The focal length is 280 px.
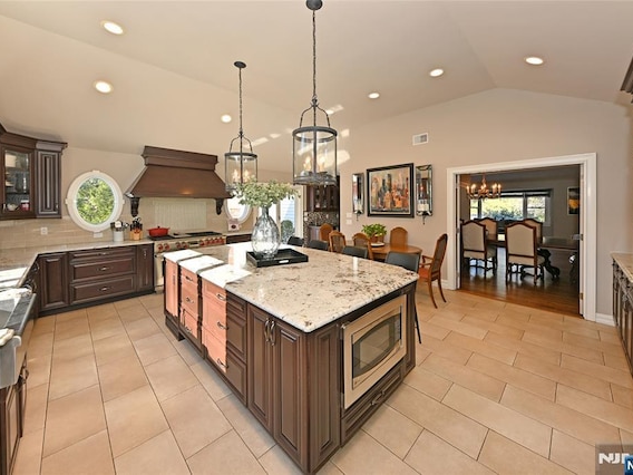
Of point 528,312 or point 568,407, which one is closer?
point 568,407

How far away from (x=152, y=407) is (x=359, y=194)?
4.84 metres

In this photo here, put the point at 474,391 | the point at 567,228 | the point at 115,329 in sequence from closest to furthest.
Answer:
1. the point at 474,391
2. the point at 115,329
3. the point at 567,228

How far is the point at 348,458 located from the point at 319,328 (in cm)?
85

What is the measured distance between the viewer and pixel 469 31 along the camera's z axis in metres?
2.60

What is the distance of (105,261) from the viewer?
411 cm

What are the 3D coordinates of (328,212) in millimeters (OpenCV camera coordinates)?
(325, -724, 8089)

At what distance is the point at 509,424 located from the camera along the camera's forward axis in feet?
6.22

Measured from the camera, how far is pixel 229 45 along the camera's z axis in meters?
2.89

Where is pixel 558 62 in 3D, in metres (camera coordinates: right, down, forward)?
(2.31, -1.67, 2.74)

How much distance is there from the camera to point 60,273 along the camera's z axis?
12.3ft

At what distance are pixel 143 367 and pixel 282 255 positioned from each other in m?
1.63

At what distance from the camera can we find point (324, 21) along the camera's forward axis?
2.49m

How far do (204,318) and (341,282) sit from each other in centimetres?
124

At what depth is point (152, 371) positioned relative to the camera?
97.3 inches

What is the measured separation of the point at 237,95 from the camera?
4.28m

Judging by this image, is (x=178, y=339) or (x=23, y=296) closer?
(x=23, y=296)

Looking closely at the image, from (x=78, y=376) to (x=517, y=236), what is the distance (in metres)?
6.50

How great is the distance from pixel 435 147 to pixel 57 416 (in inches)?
217

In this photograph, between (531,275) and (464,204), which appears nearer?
(531,275)

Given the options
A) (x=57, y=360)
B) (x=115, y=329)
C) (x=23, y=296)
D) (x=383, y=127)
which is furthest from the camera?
(x=383, y=127)

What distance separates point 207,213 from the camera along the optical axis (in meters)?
5.90

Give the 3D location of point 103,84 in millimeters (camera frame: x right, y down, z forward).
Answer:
(-2649, -1900, 3410)
